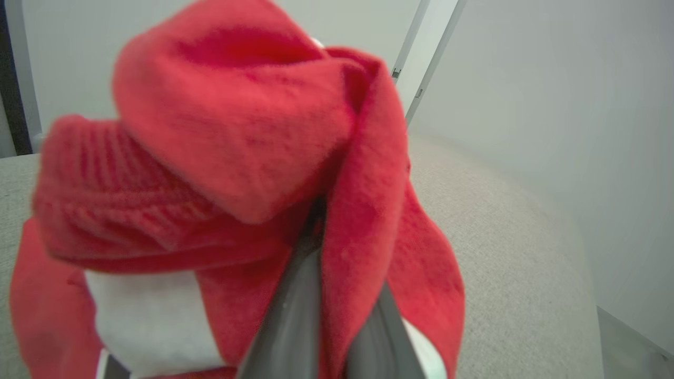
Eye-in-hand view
Q1. Is the spot at column 573, row 85 nearer to the camera than the spot at column 360, row 17, or the other way round?
A1. The spot at column 573, row 85.

Q2. Estimate depth: the spot at column 526, row 104. (in cm)
A2. 66.5 cm.

Q3. Please report the distance between the lens and the spot at column 454, row 52. (in cm)
A3. 74.4 cm.

Q4. Work out how far the spot at column 412, row 52 is from the camera's viewpoint. (in cm)
A4. 96.2 cm.

Q5. Between the spot at column 412, row 52 and the spot at column 526, row 87, how far is it in cm?
A5. 44.4 cm.

Q6. distance from camera to the spot at column 547, row 60 in cm?
A6. 61.2 cm.

Q7. Range to the spot at column 526, row 87 in cm?
A7. 65.4 cm.

